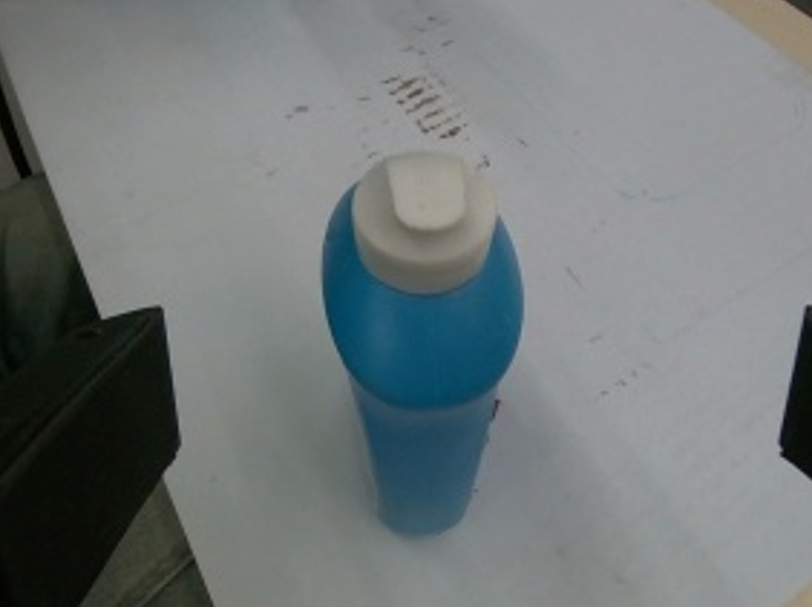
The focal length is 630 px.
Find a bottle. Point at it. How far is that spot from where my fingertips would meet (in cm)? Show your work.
Where the fingertips would meet: at (468, 337), depth: about 11.2 cm
Bottle: at (430, 363), depth: about 14.6 cm
Forward = object depth - fingertip depth = 14.6 - 11.2 = 3.4 cm
Right of the fingertips: about -0.6 cm
Down from the fingertips: about 0.9 cm
Distance = sqrt(forward^2 + right^2 + down^2) = sqrt(3.4^2 + (-0.6)^2 + 0.9^2) = 3.6 cm
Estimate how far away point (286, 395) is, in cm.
31.6
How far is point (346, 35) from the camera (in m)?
0.466
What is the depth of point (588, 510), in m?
0.287
